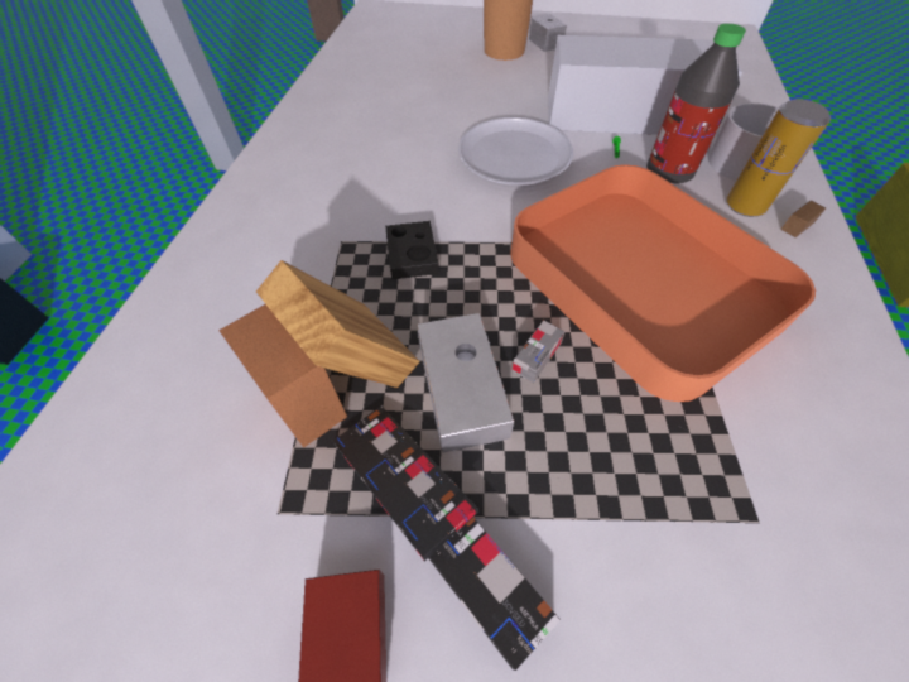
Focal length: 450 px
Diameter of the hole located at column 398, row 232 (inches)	0.8
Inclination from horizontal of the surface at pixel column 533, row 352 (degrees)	0
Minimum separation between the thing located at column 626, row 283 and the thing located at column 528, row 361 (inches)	1.2
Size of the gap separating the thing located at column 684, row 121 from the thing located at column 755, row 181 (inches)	2.2
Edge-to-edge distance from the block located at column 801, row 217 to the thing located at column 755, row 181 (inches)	1.1
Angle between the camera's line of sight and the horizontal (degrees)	55
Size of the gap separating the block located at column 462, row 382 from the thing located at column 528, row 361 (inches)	0.9
